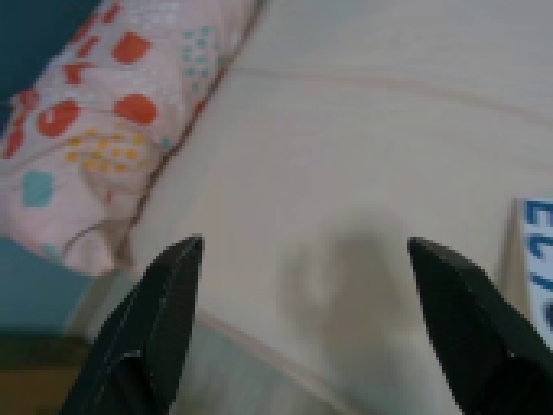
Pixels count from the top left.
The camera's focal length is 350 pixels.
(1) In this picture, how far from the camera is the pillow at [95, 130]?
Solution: approx. 46.9 centimeters
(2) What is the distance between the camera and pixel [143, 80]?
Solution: approx. 50.3 centimeters
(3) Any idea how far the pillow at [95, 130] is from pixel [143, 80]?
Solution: approx. 10.0 centimeters
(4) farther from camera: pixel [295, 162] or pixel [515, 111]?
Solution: pixel [295, 162]
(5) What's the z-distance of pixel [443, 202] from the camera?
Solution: approx. 32.4 centimeters
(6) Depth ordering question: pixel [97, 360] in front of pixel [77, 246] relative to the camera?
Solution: yes
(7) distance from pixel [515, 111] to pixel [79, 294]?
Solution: approx. 109.9 centimeters
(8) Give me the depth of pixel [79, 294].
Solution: approx. 100.4 centimeters
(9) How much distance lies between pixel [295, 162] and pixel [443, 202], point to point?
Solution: approx. 17.7 centimeters
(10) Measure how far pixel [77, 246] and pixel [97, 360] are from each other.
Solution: approx. 43.7 centimeters
